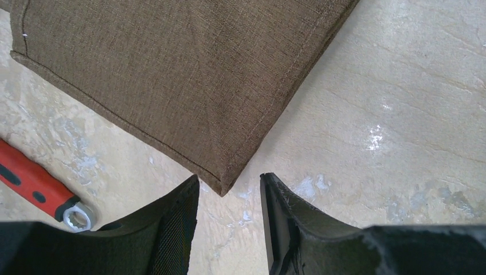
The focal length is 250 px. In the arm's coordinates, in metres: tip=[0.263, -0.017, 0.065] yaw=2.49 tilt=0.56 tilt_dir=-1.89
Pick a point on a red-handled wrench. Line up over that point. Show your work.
Red-handled wrench: pixel (24, 176)
Spot straight below the gripper: (248, 155)
Gap right in the image ≈ -0.213 m
Gap up in the image ≈ -0.034 m
Image right, in the arm's axes = (cos(yaw), sin(yaw)) = (cos(2.49), sin(2.49)) = (-0.795, 0.606)
Image up, in the arm's axes = (-sin(yaw), cos(yaw)) = (-0.606, -0.795)
Move = gap right × image right + gap up × image up = -0.213 × (-0.795, 0.606) + (-0.034) × (-0.606, -0.795) = (0.190, -0.102) m
Target = tip + move = (0.263, -0.017) + (0.190, -0.102) = (0.453, -0.119) m
Distance to move = √(0.190² + (-0.102)²) = 0.216 m
Lined up before the move (within 0.02 m)? 0.216 ≥ 0.02, so no
